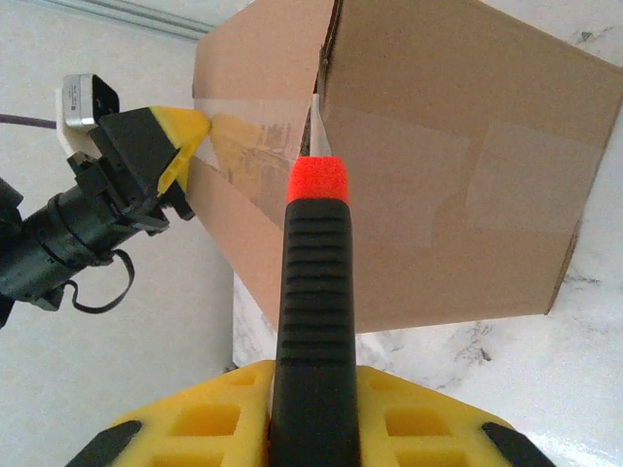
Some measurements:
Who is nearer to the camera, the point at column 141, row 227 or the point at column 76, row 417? point at column 141, row 227
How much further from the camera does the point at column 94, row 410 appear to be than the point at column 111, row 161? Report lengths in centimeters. 45.5
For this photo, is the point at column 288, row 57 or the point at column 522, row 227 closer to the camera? point at column 288, row 57
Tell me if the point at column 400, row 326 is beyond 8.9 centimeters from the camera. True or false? true
